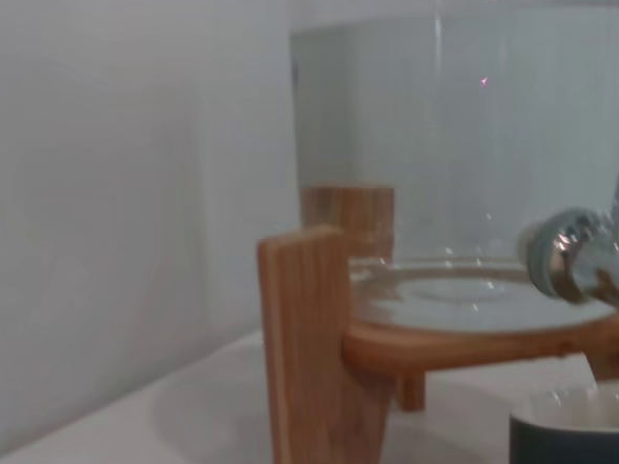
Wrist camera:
### Estimate the camera's range to the faucet at pixel (x=590, y=262). (in millimeters)
209 mm

### How much is the distance from the surface at (x=410, y=415) to the faucet at pixel (x=590, y=262) (millimeters)?
199 mm

### I want the one farther from the camera, the surface at (x=380, y=392) or the surface at (x=20, y=394).
the surface at (x=20, y=394)

### The surface at (x=453, y=165) — depth (millimeters)?
233 mm

